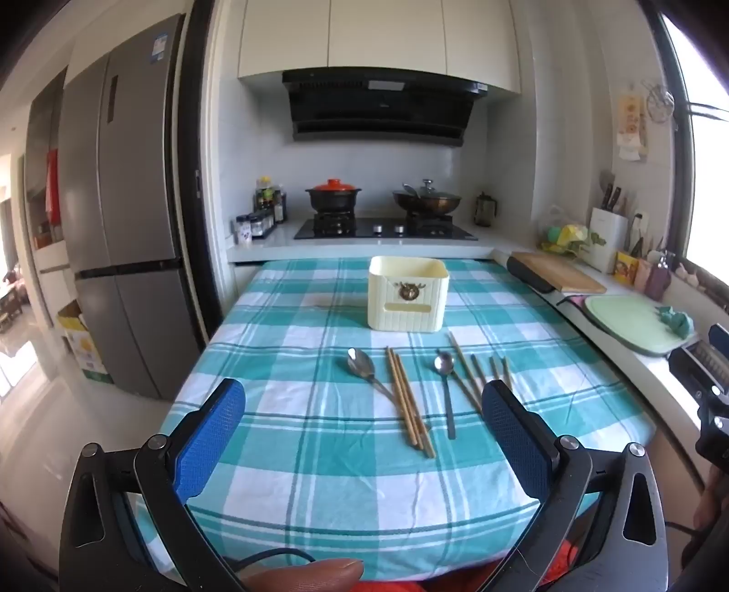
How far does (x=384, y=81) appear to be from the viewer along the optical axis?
0.944 meters

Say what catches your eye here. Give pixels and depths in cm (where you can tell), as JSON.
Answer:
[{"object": "fridge", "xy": [119, 219]}, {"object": "cream utensil holder", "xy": [408, 294], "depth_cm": 55.4}, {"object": "teal checked tablecloth", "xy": [296, 456], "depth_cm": 32.0}]

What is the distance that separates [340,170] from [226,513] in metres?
1.516

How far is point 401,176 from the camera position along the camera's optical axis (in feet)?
4.702

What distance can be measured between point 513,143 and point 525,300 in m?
0.893

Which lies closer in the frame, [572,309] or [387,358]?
[387,358]

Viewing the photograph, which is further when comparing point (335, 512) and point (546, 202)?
point (546, 202)

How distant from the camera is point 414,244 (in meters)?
1.027

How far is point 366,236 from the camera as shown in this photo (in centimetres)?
110.5

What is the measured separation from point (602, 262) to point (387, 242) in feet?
2.980

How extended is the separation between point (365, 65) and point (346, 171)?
2.052 feet

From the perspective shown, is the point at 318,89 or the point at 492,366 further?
the point at 318,89

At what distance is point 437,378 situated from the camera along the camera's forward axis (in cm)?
46.3

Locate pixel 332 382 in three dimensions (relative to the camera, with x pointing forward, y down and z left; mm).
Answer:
(456, 135, 49)

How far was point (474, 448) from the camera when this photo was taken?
1.066 feet

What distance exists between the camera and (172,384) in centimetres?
116.5

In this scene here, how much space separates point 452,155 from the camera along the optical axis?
4.547 ft

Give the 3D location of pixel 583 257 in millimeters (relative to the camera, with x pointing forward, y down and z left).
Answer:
(915, -186, -941)
